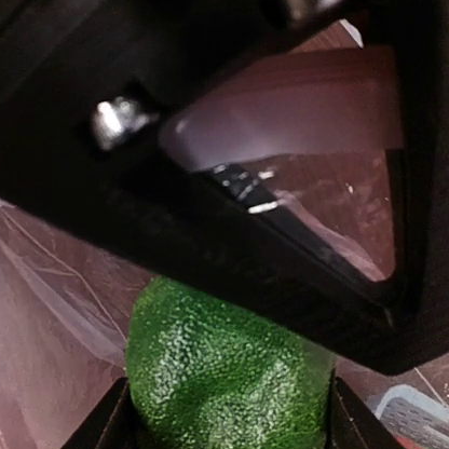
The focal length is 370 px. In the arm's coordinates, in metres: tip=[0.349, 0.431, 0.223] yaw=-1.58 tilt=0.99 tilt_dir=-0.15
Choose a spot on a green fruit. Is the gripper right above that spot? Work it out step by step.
Green fruit: pixel (230, 388)
Where the gripper would land: (235, 398)
Error right in the picture ~ -0.005 m
Error up in the picture ~ 0.002 m
Picture right, in the arm's axes = (cos(yaw), sin(yaw)) = (cos(-1.58), sin(-1.58)) = (-0.009, -1.000)
Picture up, in the arm's axes = (-sin(yaw), cos(yaw)) = (1.000, -0.009)
Move = error right * picture right + error up * picture up = -0.005 * (-0.009, -1.000) + 0.002 * (1.000, -0.009) = (0.002, 0.005) m
Goal = tip + move = (0.349, 0.431) + (0.002, 0.005) = (0.351, 0.436) m
Length of the move = sqrt(0.002**2 + 0.005**2) = 0.005 m
Lined up (within 0.02 m)? 0.005 < 0.02, so yes
